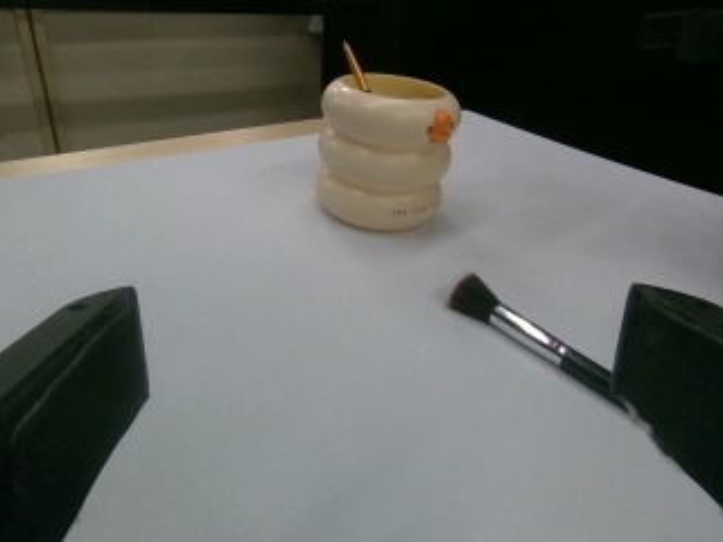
Could you check if the spot at (186, 373) is closer to the camera than 500 mm?
Yes.
Now find how far the spot at (536, 267) is from the spot at (186, 373). Use millimeters. Just the number.
253
Find the distance between the spot at (703, 165) and the camera. Use millimeters. Just the number.
905
How far away from the viewer does the spot at (536, 267) sit? Use millimeters. Just the number.
360
